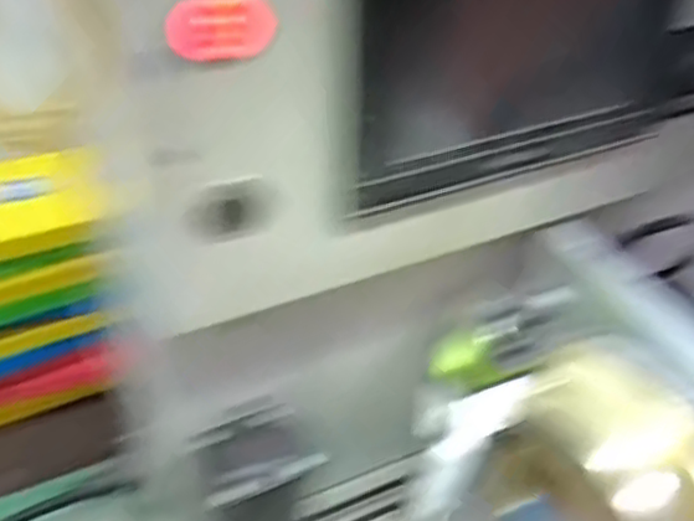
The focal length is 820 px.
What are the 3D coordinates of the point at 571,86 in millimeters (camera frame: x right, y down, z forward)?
(101, -78, 367)

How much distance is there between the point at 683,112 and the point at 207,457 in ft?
0.832

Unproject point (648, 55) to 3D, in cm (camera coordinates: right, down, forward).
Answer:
(11.6, -7.9, 31.4)

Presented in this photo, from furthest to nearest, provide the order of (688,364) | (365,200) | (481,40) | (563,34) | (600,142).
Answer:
1. (481,40)
2. (563,34)
3. (600,142)
4. (365,200)
5. (688,364)

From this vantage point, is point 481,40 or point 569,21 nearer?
point 569,21

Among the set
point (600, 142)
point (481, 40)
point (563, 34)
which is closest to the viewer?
point (600, 142)

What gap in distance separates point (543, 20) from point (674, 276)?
0.624ft

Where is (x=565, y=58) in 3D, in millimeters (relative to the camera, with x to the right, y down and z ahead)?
(97, -89, 361)

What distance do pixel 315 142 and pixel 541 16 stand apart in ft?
0.482

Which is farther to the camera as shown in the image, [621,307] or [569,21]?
[569,21]

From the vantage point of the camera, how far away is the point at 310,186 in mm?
270

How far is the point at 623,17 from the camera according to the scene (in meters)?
0.307

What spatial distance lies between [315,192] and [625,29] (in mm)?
140

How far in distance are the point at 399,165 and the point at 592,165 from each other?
9.2 cm

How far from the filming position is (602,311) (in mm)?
266

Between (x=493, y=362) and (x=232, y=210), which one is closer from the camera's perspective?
(x=232, y=210)

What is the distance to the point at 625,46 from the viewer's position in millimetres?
320

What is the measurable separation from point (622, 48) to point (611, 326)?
123 mm

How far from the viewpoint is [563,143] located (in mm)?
306

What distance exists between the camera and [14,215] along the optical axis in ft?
1.377

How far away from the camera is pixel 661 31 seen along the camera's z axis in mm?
297

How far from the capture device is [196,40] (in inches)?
8.75

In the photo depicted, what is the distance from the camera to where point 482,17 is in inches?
15.17
